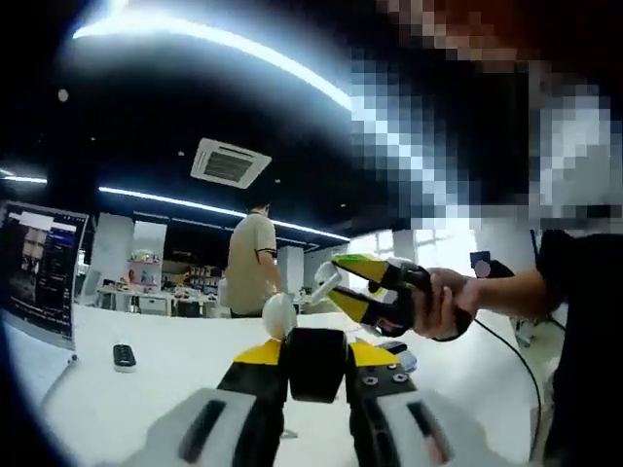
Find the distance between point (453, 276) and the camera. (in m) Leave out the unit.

0.22

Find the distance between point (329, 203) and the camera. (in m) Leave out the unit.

3.92

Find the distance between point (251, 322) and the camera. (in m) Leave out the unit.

0.91

